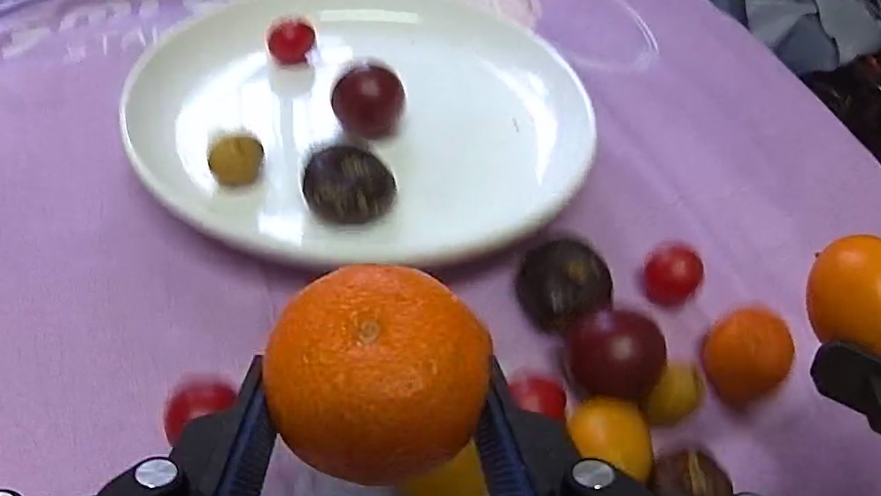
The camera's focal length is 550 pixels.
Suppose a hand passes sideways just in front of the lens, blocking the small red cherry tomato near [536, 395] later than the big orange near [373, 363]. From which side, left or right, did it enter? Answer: left
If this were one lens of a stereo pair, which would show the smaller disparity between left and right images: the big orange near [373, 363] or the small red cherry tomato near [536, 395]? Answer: the small red cherry tomato
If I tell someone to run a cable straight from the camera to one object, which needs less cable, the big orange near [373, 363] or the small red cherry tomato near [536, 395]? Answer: the big orange
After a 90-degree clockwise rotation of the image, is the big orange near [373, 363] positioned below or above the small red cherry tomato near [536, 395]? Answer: above
